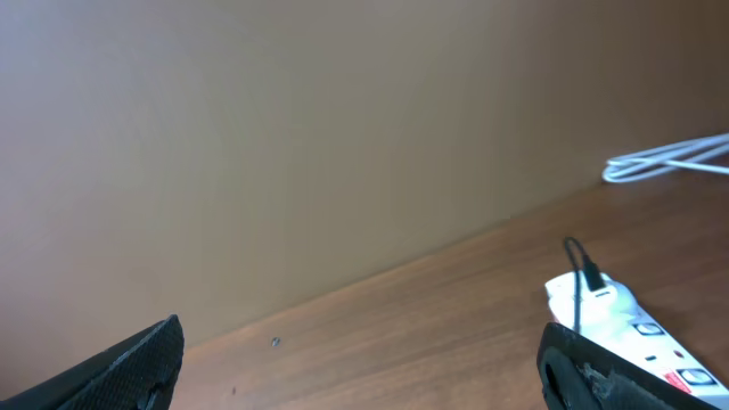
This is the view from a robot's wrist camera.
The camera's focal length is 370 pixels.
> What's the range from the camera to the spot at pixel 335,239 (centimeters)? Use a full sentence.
From where the picture was taken, the spot at pixel 335,239 is about 65.7 centimeters away.
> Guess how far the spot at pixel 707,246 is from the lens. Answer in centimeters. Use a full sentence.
The spot at pixel 707,246 sits 40.8 centimeters from the camera.
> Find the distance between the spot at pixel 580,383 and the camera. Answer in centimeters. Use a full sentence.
Relative to the camera, the spot at pixel 580,383 sits at a depth of 7.7 centimeters.
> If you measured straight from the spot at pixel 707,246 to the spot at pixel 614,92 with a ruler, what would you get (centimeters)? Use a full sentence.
The real-world distance between the spot at pixel 707,246 and the spot at pixel 614,92 is approximately 26.1 centimeters.
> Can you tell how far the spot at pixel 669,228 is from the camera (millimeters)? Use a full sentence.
In this image, the depth of the spot at pixel 669,228 is roughly 457 millimeters.
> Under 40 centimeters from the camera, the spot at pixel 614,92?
nope
